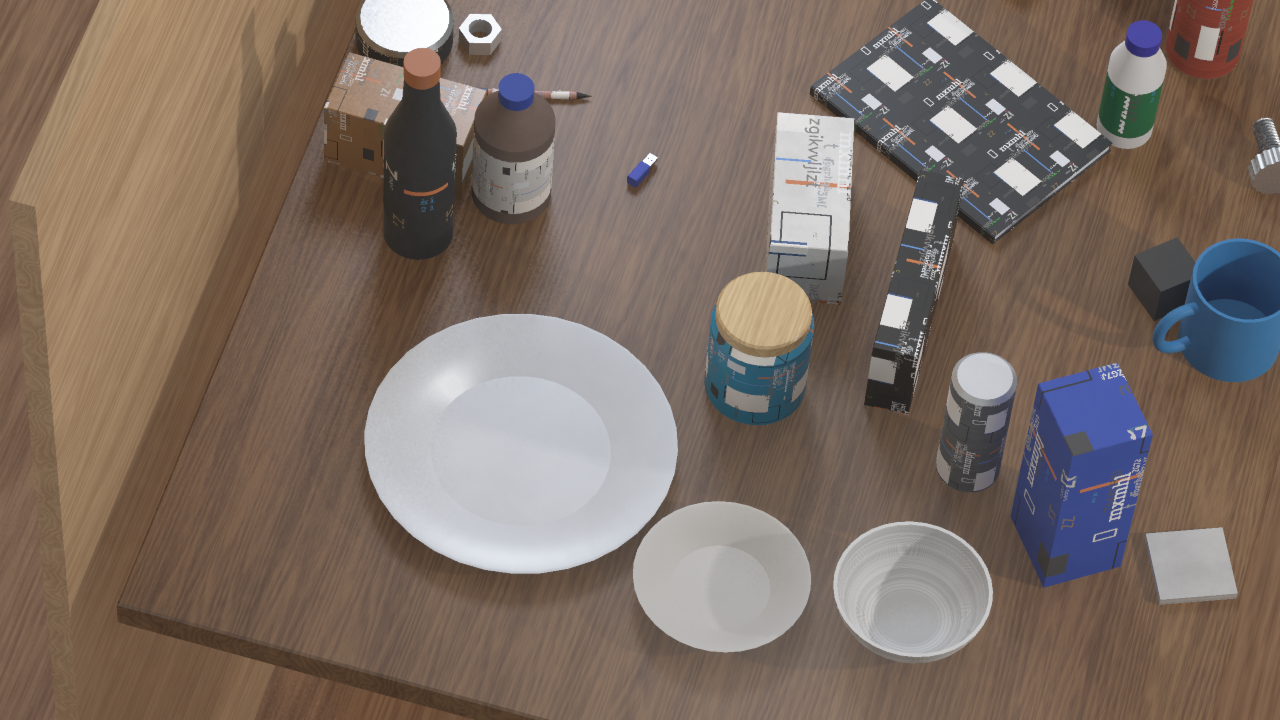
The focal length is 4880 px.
**Teleop here, how wide is the cube located at column 1162, row 277 so I can set the jaws in m?**
0.06

**Teleop here, how wide is the box located at column 811, row 203 so I can set the jaws in m?**
0.07

**Teleop here, how wide is the jar so I can set the jaws in m?**
0.08

